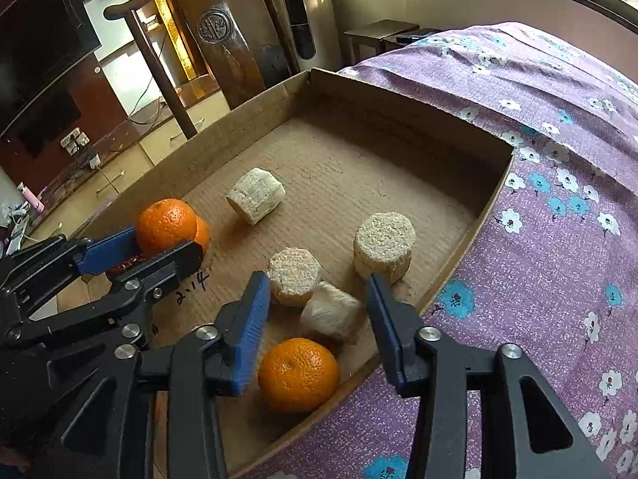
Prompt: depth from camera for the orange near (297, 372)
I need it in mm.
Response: Depth: 100 millimeters.

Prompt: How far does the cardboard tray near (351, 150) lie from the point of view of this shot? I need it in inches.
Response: Close to 9 inches.

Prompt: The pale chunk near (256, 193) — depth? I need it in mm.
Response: About 177 millimeters.

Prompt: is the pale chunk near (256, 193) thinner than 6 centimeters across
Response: Yep

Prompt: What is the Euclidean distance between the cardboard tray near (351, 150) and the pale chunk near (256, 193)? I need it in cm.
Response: Best guess: 9 centimeters.

